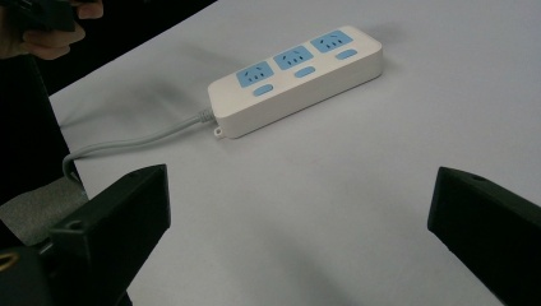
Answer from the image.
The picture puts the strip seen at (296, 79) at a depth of 9.9 in.
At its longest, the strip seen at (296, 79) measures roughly 6.4 in.
